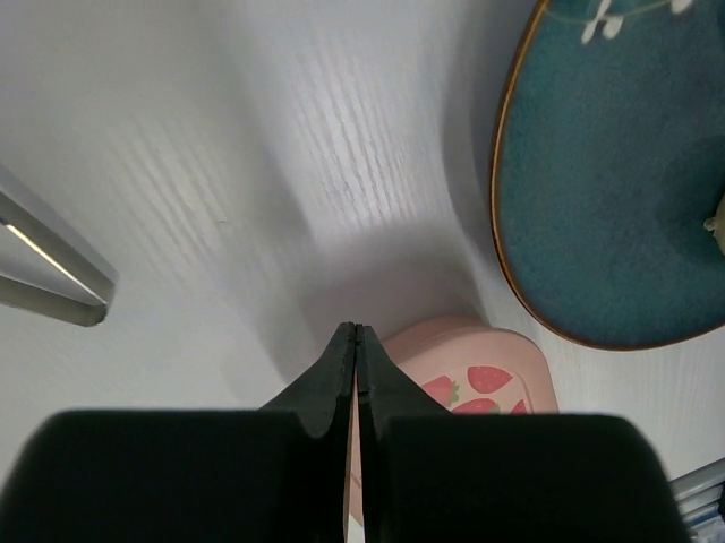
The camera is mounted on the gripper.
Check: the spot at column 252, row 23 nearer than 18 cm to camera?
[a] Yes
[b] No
[a] Yes
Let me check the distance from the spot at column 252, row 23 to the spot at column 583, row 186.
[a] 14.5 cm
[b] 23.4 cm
[a] 14.5 cm
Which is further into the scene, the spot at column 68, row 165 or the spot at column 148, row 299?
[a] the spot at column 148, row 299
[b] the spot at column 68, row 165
[a] the spot at column 148, row 299
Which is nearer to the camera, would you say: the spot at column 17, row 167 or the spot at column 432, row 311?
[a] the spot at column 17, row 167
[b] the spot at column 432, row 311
[a] the spot at column 17, row 167
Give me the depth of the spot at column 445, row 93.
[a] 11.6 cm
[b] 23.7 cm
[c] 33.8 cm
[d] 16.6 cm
[d] 16.6 cm
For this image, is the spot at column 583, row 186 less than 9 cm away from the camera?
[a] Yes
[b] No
[b] No
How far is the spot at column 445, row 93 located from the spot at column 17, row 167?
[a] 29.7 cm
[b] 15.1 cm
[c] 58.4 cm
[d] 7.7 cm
[b] 15.1 cm
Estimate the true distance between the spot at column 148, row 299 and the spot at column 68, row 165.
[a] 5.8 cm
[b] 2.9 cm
[a] 5.8 cm
